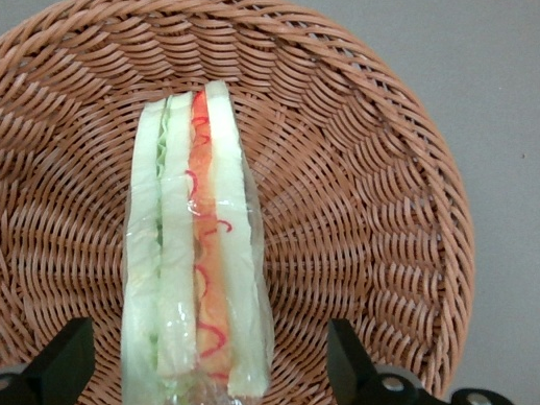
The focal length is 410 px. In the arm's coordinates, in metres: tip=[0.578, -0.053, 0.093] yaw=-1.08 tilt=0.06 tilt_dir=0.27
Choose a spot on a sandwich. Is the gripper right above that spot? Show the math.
Sandwich: at (194, 275)
Where the gripper would land: (213, 326)
Gap right in the picture ≈ -0.006 m
Gap up in the picture ≈ 0.027 m
Picture right, in the arm's axes = (cos(yaw), sin(yaw)) = (cos(-1.08), sin(-1.08)) = (0.471, -0.882)
Picture up, in the arm's axes = (-sin(yaw), cos(yaw)) = (0.882, 0.471)
Move = gap right × picture right + gap up × picture up = -0.006 × (0.471, -0.882) + 0.027 × (0.882, 0.471) = (0.021, 0.018) m
Goal = tip + move = (0.578, -0.053) + (0.021, 0.018) = (0.599, -0.035) m
Length of the move = √(0.021² + 0.018²) = 0.028 m
Lined up (within 0.02 m)? 0.028 ≥ 0.02, so no
